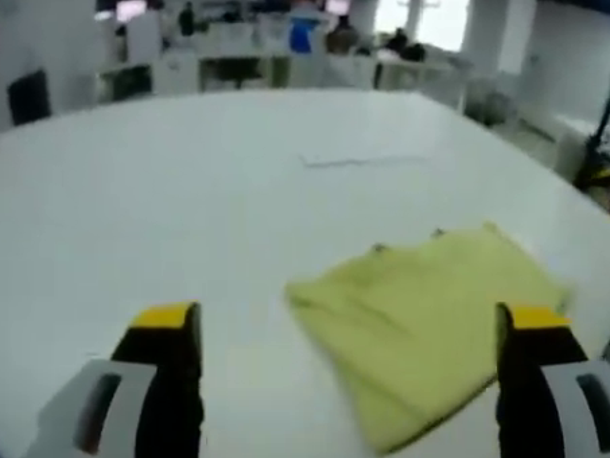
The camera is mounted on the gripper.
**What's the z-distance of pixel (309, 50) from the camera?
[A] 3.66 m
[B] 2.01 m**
B

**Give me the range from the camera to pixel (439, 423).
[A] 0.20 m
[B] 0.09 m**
A

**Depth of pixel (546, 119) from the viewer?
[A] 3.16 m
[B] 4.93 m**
A

